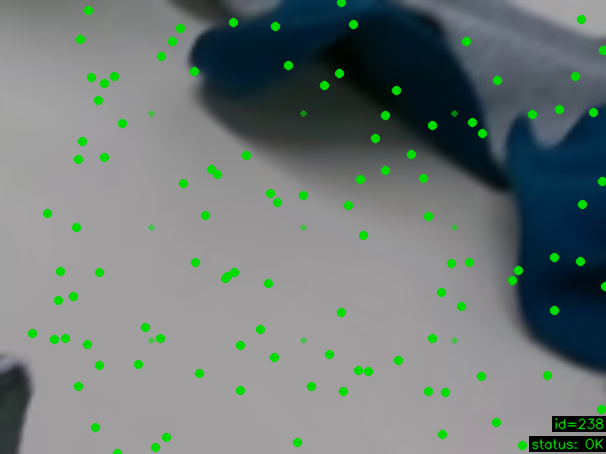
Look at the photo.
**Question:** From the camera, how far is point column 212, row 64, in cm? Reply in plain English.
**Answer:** The picture puts point column 212, row 64 at a depth of 23.1 cm.

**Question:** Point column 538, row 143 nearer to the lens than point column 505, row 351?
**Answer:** No.

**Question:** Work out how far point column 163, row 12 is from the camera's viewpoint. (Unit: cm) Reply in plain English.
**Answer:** From the lens, point column 163, row 12 is about 26.7 cm away.

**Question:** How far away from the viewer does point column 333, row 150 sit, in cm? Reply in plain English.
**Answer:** Point column 333, row 150 is at a depth of 23.5 cm.

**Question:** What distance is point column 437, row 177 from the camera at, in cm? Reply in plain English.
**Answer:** The depth of point column 437, row 177 is 23.7 cm.

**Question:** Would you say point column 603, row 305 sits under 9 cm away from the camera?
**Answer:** No.

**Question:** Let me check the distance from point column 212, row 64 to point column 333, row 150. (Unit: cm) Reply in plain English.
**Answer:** The direct distance between point column 212, row 64 and point column 333, row 150 works out to 3.9 cm.

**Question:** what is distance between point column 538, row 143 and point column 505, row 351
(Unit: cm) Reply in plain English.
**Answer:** The straight-line distance between point column 538, row 143 and point column 505, row 351 is 7.1 cm.

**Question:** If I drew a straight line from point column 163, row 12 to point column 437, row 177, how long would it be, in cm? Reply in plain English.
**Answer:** Between point column 163, row 12 and point column 437, row 177, the distance is 9.9 cm.

